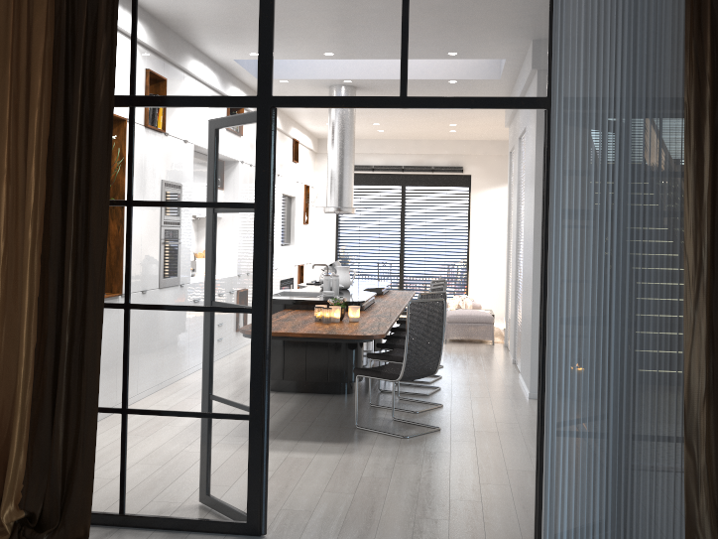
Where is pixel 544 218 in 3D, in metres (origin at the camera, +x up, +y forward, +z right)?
(0.24, 4.14, 0.87)

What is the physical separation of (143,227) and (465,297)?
431 inches

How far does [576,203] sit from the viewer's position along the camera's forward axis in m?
3.89

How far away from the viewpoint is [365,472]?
219 inches

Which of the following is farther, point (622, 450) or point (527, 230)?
point (527, 230)

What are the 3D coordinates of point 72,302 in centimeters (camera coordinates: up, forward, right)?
(-15, 404, -132)

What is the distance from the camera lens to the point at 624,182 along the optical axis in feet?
12.7

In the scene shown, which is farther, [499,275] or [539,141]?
[499,275]

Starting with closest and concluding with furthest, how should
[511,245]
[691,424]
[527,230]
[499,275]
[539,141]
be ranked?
[691,424], [539,141], [527,230], [511,245], [499,275]

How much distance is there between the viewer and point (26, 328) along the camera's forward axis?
13.3 feet

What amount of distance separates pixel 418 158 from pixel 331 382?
9113 millimetres

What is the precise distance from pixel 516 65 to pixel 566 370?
144 centimetres

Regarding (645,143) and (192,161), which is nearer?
(645,143)

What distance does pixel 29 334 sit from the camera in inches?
161

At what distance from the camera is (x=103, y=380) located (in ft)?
14.5

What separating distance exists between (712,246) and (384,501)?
7.53ft

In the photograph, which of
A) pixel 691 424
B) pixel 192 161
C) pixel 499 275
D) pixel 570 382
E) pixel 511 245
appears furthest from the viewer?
pixel 499 275

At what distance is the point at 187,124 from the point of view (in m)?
4.32

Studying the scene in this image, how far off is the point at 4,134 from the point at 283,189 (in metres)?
9.75

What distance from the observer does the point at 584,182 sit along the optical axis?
3.88 meters

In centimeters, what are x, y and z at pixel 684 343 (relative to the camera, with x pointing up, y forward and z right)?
(-31, 368, 135)

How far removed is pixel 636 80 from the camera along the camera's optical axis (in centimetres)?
382

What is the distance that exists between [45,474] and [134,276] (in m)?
1.02
